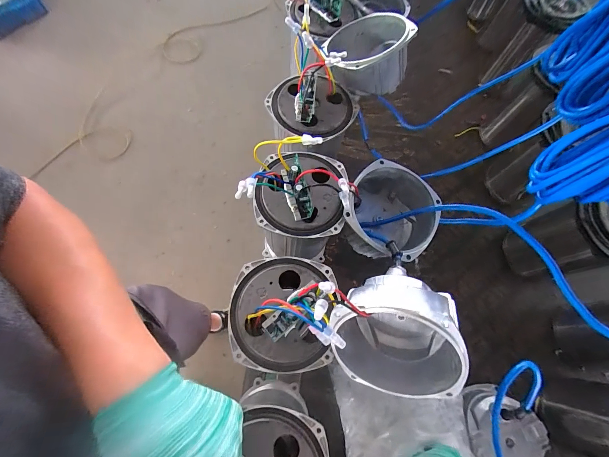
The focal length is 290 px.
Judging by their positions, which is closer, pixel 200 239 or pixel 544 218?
pixel 544 218

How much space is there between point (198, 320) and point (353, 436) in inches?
19.05

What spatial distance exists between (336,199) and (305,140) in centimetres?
9.8

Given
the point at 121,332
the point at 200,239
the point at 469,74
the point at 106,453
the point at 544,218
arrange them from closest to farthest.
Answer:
the point at 106,453 → the point at 121,332 → the point at 544,218 → the point at 469,74 → the point at 200,239

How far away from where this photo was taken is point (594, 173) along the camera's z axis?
12.00 inches

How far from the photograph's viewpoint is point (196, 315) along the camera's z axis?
2.544 feet

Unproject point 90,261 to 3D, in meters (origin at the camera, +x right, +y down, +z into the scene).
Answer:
(-0.206, 0.032, 0.275)

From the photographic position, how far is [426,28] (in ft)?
3.096

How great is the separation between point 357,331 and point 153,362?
0.239 m

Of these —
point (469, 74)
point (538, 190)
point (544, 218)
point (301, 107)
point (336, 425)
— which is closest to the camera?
point (538, 190)

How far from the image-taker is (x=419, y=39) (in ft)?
3.227

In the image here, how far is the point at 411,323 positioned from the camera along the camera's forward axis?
35.4cm

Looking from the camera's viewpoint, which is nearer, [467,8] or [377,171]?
[377,171]

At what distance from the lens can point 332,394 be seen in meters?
0.515

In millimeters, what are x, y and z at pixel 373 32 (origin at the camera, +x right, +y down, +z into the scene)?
(121, -344, 503)

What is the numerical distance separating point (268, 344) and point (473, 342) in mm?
474

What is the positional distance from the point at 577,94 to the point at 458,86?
0.579 m

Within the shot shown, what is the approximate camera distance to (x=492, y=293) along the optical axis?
0.597m

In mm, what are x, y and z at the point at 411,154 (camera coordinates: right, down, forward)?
(282, -194, 754)

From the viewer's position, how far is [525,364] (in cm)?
37.6

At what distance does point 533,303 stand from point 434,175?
34.7cm

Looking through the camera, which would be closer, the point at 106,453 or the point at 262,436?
the point at 106,453

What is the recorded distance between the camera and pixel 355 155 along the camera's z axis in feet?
2.349
